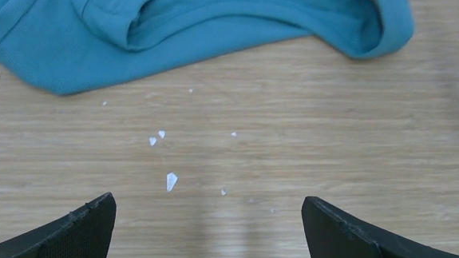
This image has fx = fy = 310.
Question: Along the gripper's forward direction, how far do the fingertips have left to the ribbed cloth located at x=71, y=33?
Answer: 19.8 centimeters forward.

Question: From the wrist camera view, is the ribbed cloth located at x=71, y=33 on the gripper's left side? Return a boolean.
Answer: True

